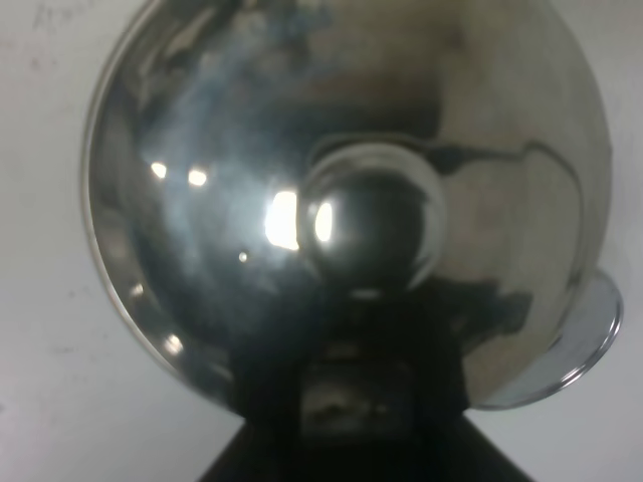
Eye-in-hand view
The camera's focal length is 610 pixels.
**Question:** Would the surface at x=84, y=456 be farther from the viewpoint than the surface at x=577, y=28?
**Answer:** Yep

**Question:** Is the surface at x=224, y=432 in excess of 78 centimeters from the lens?
**Answer:** Nope

**Question:** What distance separates the surface at x=43, y=235 from the camera, in cm?
**Answer:** 23.2 centimeters

**Question:** Ranking the surface at x=60, y=325 and the surface at x=27, y=177 by distance from the camera, which comes out farther?
**Answer:** The surface at x=60, y=325

